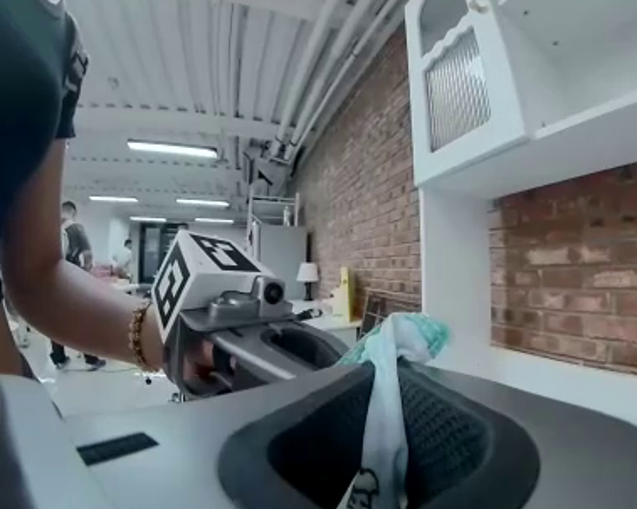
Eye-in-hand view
Of point (328, 41) and point (303, 121), which one is farther from the camera?
Answer: point (303, 121)
Tell me if point (167, 192) is beyond 2 m from the camera. (yes/no)
Answer: yes
From the camera's point of view, is point (545, 204) or point (615, 318) farther away?
Answer: point (545, 204)
depth of point (456, 138)
In m, please. No need to be exact.
Answer: about 0.4 m
